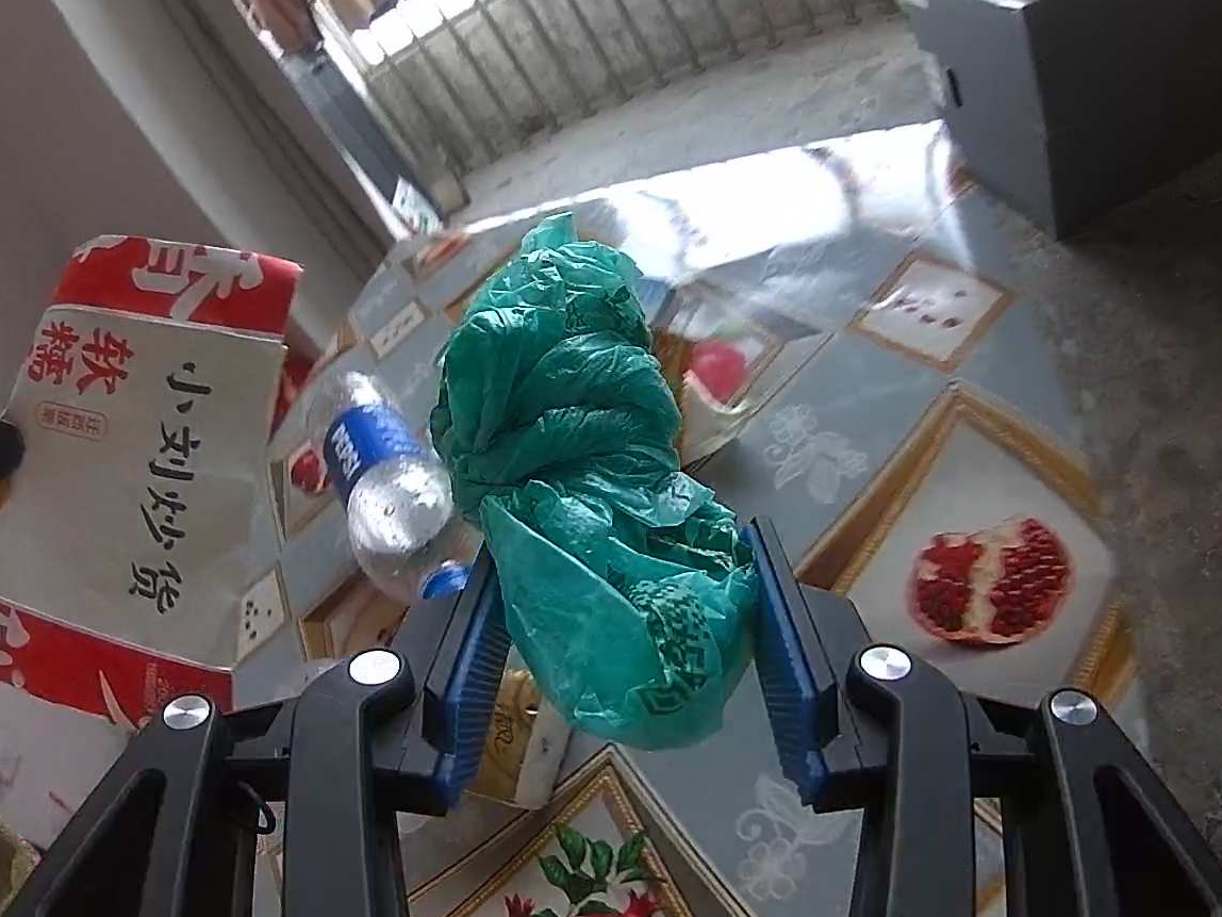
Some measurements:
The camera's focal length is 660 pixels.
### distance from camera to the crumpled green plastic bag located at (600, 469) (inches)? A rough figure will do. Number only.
4

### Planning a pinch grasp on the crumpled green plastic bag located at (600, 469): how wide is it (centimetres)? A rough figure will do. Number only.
3

